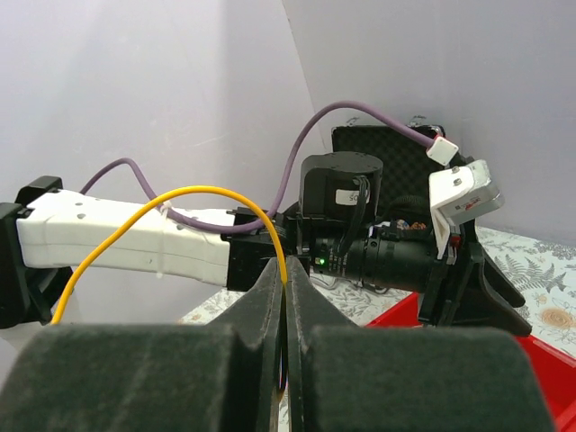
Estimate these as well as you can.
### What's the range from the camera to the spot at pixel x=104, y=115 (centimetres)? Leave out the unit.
68.7

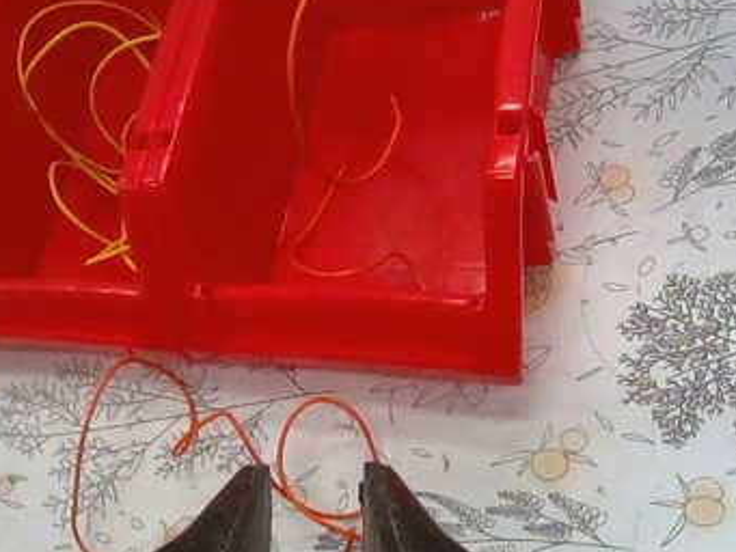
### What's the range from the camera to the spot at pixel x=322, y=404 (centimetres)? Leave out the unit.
30.7

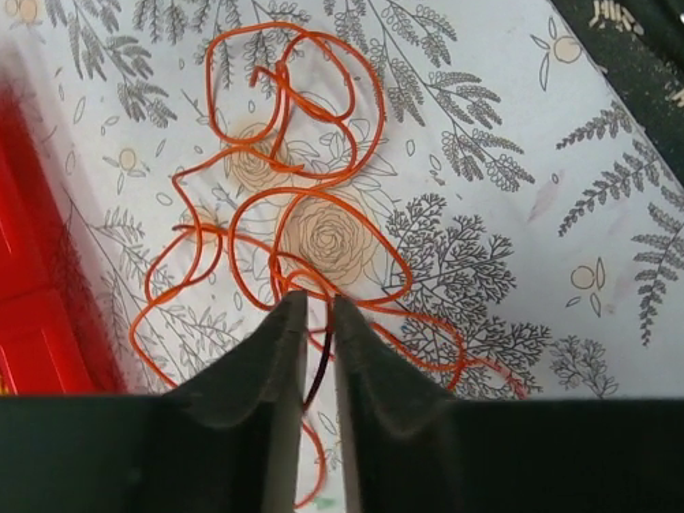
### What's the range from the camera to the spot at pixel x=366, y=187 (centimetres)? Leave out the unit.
19.7

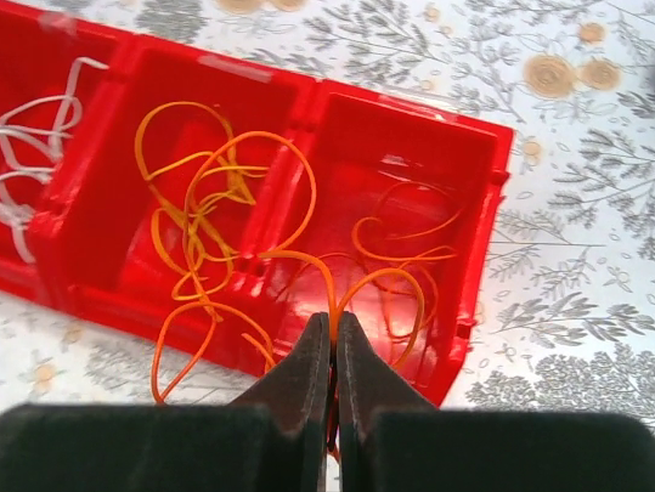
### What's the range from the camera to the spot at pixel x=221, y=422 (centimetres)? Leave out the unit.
3.3

